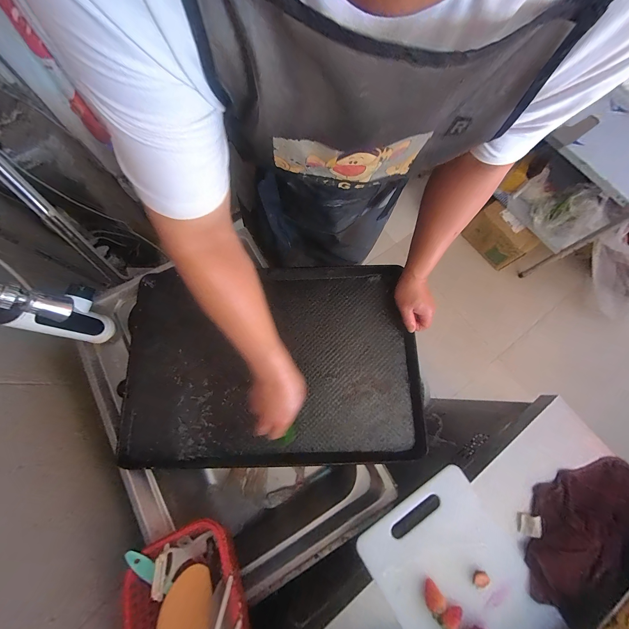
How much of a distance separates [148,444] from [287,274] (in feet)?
1.475

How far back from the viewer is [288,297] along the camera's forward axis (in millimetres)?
613

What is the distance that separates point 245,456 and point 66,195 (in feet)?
3.428

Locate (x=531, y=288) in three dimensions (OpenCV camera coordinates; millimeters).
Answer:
(1227, -147, 1509)

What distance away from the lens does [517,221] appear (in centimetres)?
129.3

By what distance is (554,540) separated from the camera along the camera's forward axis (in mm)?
416

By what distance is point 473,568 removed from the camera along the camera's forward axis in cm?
40.7

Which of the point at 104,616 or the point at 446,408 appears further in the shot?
the point at 446,408

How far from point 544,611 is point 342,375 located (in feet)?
1.469

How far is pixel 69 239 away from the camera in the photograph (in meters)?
0.816

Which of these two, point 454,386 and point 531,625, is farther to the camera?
point 454,386

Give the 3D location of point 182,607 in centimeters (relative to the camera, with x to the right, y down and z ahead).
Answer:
(-20.8, 46.2, 42.1)

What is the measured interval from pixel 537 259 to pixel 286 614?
64.23 inches

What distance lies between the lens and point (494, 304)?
63.42 inches

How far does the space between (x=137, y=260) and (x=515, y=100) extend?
1.413 meters

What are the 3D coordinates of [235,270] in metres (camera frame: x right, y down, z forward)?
(-0.107, -0.060, 0.362)

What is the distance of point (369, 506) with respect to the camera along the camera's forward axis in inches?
20.22

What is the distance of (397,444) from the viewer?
0.523 meters

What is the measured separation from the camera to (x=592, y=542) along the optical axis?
0.415 m

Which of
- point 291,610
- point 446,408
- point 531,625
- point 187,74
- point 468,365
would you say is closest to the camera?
point 187,74

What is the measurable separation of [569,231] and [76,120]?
200.1cm

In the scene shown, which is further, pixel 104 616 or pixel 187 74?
pixel 104 616

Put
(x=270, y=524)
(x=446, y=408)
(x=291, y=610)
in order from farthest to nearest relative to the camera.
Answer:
1. (x=446, y=408)
2. (x=270, y=524)
3. (x=291, y=610)
